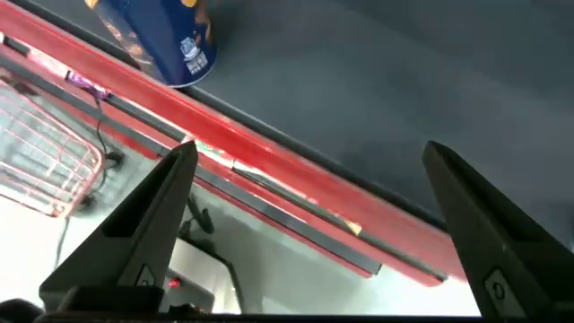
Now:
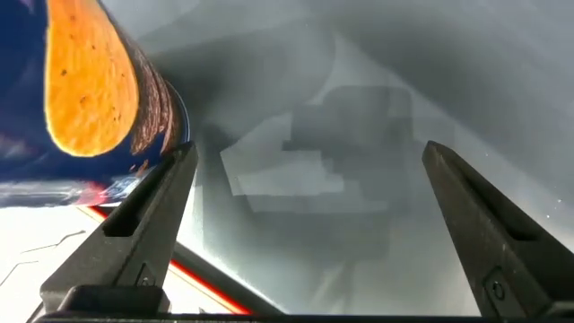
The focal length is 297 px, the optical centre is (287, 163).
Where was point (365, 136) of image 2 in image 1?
[321, 34]
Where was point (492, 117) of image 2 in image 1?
[406, 16]
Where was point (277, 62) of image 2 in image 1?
[262, 0]
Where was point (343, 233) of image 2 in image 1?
[312, 87]
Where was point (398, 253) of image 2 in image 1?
[349, 97]
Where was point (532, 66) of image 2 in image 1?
out of view
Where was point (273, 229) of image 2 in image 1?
[268, 87]
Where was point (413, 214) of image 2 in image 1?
[357, 75]
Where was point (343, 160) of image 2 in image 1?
[308, 48]
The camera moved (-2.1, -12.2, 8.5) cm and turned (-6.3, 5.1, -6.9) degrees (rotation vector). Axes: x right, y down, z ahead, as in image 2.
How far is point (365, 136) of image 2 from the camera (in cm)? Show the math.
Match in image 1: (321, 34)
Lens distortion: small
With the camera's turn undone = (321, 34) rotated by (6.3, -5.1, 6.9) degrees = (314, -2)
Shift in y = -2 - 136 = -138 px
Pixels from centre = -2 - 163 = -165 px
Depth = (focal length × move down - pixels from centre × move ahead) / shift = (297 × (-12.2) - (-165) × 8.5) / (-138) = (-3623.4 - (-1402.5)) / (-138) = -2220.9 / (-138) = 16.1 cm
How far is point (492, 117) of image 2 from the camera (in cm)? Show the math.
Match in image 1: (406, 16)
Lens distortion: small
With the camera's turn undone = (406, 16) rotated by (6.3, -5.1, 6.9) degrees = (401, -6)
Shift in y = -6 - 117 = -123 px
Pixels from centre = -6 - 163 = -169 px
Depth = (focal length × move down - pixels from centre × move ahead) / shift = (297 × (-12.2) - (-169) × 8.5) / (-123) = (-3623.4 - (-1436.5)) / (-123) = -2186.9 / (-123) = 17.8 cm
